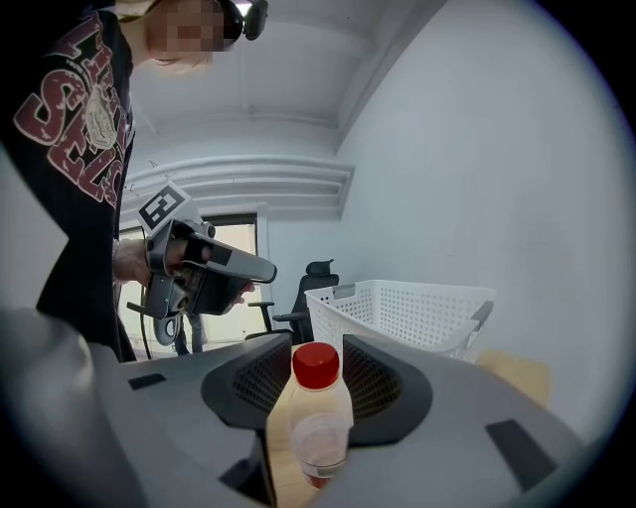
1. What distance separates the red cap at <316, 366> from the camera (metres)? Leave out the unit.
0.09
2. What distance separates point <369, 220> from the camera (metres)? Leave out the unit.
1.32
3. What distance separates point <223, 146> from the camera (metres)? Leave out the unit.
1.48
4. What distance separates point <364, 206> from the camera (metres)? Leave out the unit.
1.37
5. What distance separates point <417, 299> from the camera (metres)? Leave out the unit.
0.33
